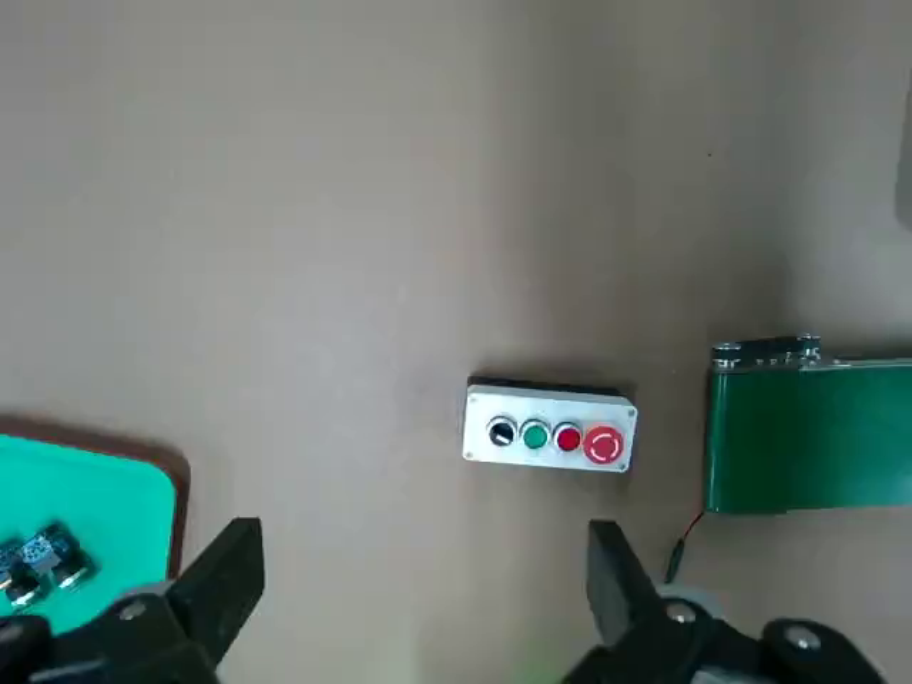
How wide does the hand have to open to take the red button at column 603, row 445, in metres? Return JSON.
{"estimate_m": 0.038}
